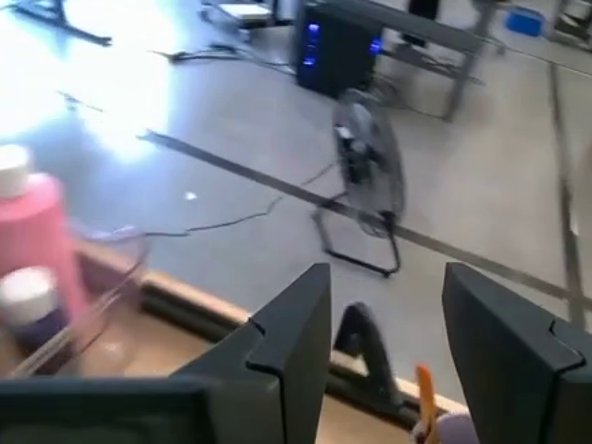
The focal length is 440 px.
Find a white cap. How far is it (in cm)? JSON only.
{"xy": [25, 293], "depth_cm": 25.9}
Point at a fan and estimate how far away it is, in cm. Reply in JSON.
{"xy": [368, 155], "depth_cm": 156.3}
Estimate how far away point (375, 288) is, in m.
1.626
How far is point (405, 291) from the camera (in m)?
1.646
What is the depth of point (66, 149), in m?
1.880
